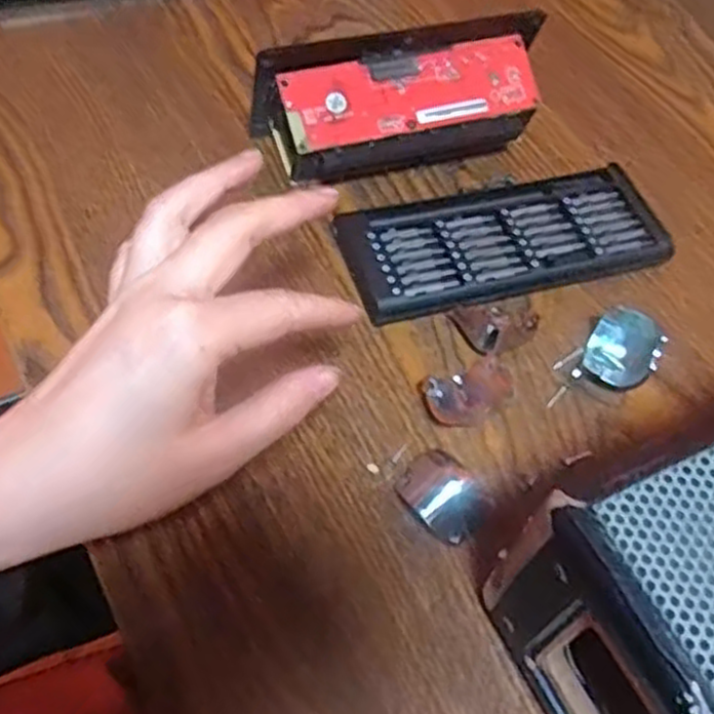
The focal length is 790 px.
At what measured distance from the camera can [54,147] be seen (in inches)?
15.76

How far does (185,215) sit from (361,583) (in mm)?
148

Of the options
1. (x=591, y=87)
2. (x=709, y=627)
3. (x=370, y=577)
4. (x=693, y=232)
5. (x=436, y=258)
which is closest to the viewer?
(x=709, y=627)

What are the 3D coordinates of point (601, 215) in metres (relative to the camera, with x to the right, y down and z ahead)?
(0.121, -0.070, 0.391)

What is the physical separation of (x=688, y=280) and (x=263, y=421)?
0.248m

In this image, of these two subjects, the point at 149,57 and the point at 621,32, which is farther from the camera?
the point at 621,32

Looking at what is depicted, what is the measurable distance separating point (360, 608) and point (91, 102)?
30.1cm

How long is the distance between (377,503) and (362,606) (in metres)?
0.042

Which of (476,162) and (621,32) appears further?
(621,32)

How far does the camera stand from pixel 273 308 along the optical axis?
25.1 centimetres

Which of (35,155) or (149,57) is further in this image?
(149,57)

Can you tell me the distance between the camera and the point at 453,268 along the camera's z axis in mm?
365

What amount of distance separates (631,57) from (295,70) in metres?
0.231

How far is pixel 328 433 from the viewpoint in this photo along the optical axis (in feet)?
1.074

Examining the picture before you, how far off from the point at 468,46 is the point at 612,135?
0.347 feet

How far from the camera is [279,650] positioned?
282 millimetres

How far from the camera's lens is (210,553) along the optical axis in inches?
11.73

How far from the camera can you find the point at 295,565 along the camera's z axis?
0.297m

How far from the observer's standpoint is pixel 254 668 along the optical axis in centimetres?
28.0

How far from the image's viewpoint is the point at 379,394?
34.1 cm

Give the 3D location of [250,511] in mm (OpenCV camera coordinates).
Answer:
(-41, 60, 304)

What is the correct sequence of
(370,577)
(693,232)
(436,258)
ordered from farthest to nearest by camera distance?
(693,232), (436,258), (370,577)

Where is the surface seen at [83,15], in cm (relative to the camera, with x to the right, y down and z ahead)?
(-15.7, -19.5, 45.4)
